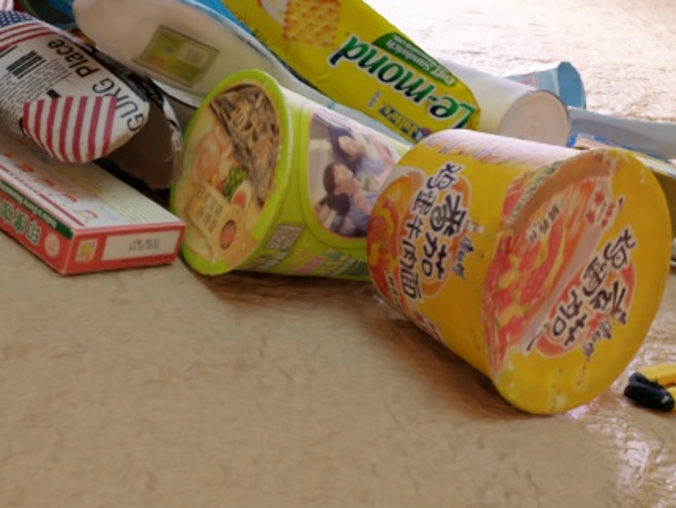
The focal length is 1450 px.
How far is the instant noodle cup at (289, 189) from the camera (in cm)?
80.4
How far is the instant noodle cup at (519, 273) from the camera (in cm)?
76.0
